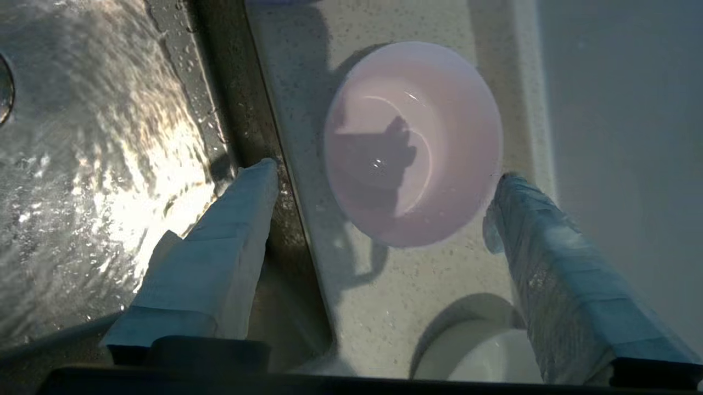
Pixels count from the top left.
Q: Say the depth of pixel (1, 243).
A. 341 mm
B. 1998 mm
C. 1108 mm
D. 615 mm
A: A
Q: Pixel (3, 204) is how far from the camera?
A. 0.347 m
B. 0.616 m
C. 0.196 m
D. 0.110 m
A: A
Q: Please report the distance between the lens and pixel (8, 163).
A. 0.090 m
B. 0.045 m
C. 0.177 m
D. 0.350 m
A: D
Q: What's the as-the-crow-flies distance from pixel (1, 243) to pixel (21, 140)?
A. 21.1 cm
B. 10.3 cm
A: B
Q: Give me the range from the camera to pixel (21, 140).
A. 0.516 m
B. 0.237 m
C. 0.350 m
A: C
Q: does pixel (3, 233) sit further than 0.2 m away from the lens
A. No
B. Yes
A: B
